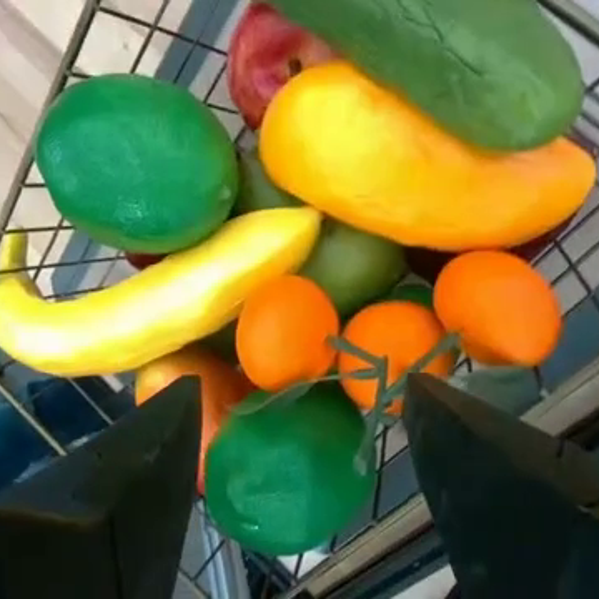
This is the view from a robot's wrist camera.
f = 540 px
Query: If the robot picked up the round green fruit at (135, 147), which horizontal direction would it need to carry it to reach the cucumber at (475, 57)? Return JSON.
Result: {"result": "right"}
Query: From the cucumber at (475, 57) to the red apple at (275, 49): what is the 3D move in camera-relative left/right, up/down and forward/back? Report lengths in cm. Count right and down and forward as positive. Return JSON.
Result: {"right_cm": -4.7, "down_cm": -4.4, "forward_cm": 8.8}
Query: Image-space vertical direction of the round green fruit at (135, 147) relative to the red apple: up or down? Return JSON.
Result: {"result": "down"}
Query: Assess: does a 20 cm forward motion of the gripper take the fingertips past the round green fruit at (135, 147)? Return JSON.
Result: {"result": true}
